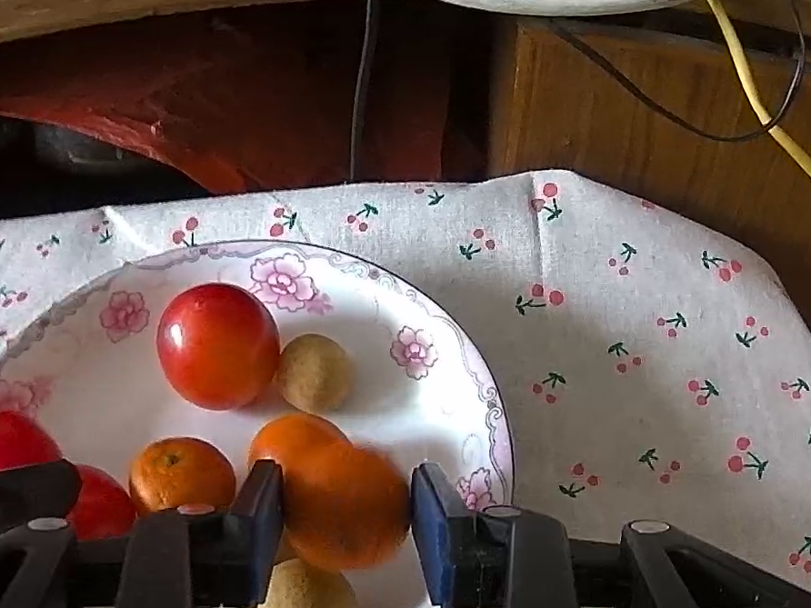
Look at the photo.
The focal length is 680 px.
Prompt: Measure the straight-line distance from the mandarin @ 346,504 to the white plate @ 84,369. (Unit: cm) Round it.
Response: 15 centimetres

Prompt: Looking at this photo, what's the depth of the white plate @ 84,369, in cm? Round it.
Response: 24 centimetres

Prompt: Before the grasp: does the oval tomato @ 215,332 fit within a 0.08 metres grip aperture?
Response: yes

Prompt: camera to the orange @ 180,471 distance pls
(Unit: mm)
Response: 191 millimetres

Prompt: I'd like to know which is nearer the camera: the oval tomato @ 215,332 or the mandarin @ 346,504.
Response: the mandarin

